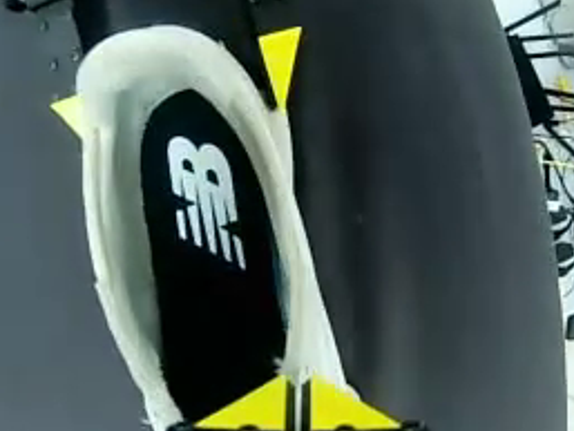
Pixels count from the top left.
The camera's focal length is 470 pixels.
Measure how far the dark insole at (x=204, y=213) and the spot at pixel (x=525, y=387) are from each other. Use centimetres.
22.5cm
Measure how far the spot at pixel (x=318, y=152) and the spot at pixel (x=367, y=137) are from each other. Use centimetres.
2.8cm
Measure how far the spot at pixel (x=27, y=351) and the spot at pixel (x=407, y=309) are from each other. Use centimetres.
22.2cm
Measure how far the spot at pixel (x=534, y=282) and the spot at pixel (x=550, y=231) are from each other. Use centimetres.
3.3cm
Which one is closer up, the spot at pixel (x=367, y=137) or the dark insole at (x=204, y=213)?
the dark insole at (x=204, y=213)
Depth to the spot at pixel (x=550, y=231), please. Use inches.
10.0in
